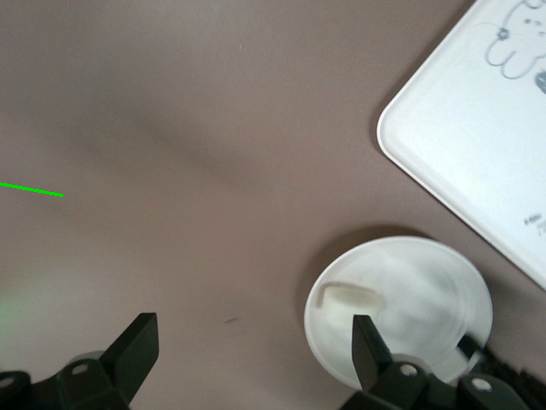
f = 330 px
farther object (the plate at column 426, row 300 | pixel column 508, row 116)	the plate at column 426, row 300
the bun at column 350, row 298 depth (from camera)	38 centimetres
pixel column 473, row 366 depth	36 centimetres
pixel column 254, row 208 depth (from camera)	37 centimetres
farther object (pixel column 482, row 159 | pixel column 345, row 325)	pixel column 345, row 325
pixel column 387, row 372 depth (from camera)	10 centimetres
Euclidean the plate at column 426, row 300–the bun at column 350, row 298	9 centimetres
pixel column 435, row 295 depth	37 centimetres
